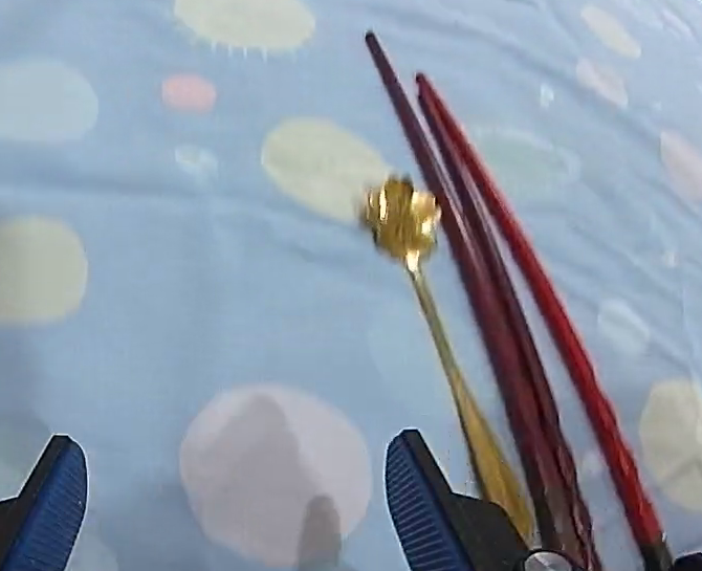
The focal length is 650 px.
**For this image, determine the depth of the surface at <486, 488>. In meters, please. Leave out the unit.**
0.170

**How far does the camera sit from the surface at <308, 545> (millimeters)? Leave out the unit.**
146

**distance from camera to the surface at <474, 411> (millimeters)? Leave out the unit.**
183

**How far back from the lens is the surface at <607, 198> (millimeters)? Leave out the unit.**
265

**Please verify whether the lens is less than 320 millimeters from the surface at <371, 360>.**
yes

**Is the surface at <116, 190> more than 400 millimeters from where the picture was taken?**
no

